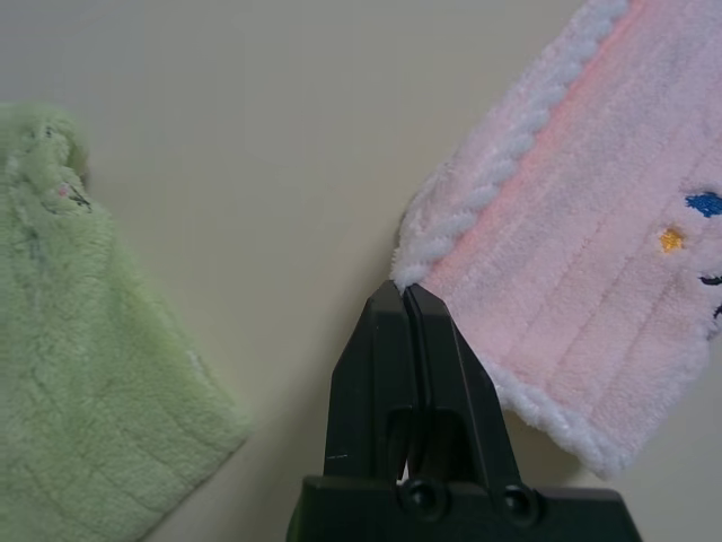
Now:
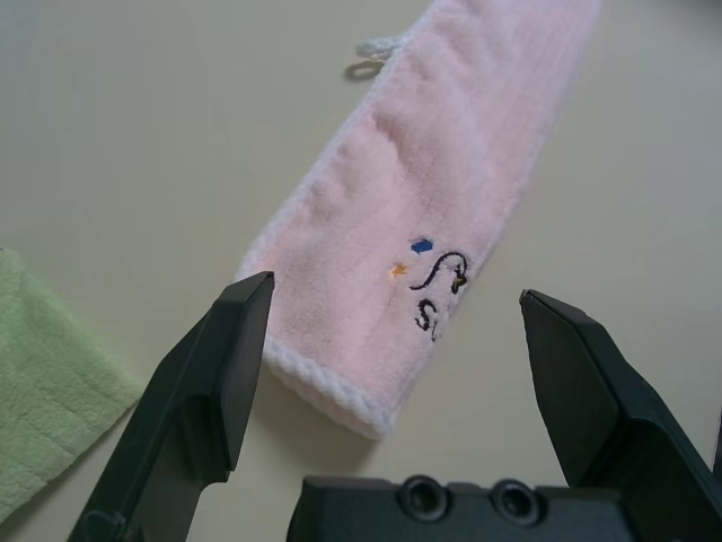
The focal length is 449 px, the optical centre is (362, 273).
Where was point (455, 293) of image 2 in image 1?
out of view
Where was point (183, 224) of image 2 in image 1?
[370, 98]
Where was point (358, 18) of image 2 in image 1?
out of view
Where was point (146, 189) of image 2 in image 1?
[335, 57]
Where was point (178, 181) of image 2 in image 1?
[373, 49]
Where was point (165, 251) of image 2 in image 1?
[344, 128]
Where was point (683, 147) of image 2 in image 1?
out of view
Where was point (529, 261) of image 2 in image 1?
out of view
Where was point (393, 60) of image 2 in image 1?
out of view
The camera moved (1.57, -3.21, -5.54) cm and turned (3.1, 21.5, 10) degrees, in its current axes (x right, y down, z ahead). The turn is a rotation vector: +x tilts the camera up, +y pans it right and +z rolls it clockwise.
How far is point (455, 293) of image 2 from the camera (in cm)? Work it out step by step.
Same point in image 1: out of view, so can't triangulate
Depth ≈ 21.6 cm
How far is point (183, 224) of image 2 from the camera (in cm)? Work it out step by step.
Same point in image 1: (370, 98)
Lens distortion: small
Corrected for the turn = (370, 98) rotated by (-3.1, -21.5, -10) degrees = (165, 130)
Shift in y = 130 - 224 = -94 px
Pixels from centre = 130 - 273 = -143 px
Depth = (focal length · move down - pixels from centre · move ahead) / shift = (449 · (-3.21) - (-143) · (-5.54)) / (-94) = (-1441.29 - 792.22) / (-94) = -2233.51 / (-94) = 23.8 cm
